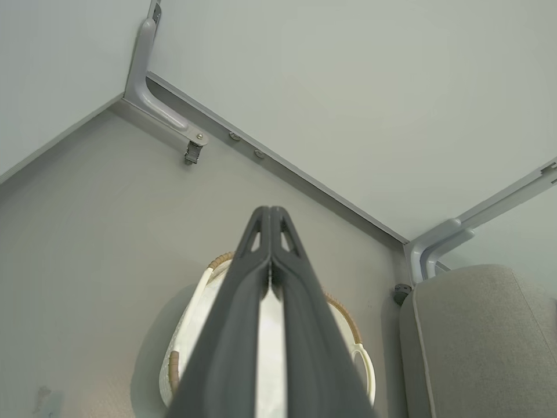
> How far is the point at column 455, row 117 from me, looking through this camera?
26.0 in
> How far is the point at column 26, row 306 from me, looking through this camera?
14.9 in
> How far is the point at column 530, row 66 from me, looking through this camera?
22.3 in
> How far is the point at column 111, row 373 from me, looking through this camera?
15.6 in
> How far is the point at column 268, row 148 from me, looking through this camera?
31.2 in
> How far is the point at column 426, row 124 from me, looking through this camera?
26.9 in
